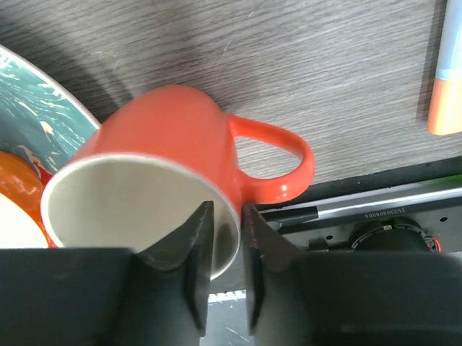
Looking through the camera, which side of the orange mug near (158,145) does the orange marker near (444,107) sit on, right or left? Right
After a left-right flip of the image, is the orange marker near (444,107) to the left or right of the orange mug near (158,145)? Left
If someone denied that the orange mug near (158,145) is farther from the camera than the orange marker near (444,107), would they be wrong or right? Right
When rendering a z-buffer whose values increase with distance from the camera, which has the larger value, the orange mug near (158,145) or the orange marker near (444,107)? The orange marker
